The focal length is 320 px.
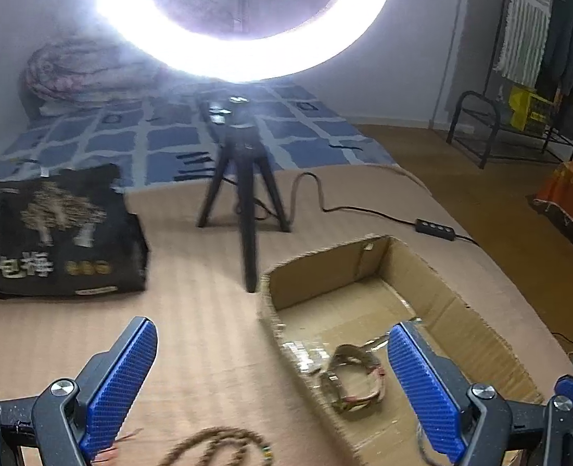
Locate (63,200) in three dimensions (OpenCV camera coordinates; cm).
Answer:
(-21.1, -3.2, 25.1)

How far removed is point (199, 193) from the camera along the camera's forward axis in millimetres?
486

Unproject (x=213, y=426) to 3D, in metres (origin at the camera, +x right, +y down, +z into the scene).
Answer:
(-0.058, 0.161, 0.226)

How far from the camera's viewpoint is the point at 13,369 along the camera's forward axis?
215 millimetres

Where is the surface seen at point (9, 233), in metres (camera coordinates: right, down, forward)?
(-0.294, -0.001, 0.246)

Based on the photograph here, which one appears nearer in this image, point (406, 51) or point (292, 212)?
point (292, 212)

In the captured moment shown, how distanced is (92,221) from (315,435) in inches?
11.13

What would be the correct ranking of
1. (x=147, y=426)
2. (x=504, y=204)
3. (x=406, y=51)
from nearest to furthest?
(x=147, y=426)
(x=504, y=204)
(x=406, y=51)

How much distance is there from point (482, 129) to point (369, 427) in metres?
2.48

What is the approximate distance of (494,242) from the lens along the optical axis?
1046mm

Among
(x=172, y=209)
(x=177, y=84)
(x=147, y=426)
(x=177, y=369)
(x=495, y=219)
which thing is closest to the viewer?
(x=147, y=426)

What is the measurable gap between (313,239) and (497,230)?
42.40 inches

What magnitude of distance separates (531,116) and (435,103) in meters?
0.69

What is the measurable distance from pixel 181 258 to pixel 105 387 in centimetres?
31.8

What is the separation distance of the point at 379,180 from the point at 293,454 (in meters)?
0.49

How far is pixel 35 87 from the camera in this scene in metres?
0.69

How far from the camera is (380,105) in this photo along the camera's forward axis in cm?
177.2

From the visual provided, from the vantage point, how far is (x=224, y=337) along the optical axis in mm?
299

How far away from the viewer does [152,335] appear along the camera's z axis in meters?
0.11

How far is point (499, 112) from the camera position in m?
1.38

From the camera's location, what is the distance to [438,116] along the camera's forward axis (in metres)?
1.92

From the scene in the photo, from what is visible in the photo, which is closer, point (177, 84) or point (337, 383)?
point (337, 383)

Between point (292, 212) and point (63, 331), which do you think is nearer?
point (63, 331)
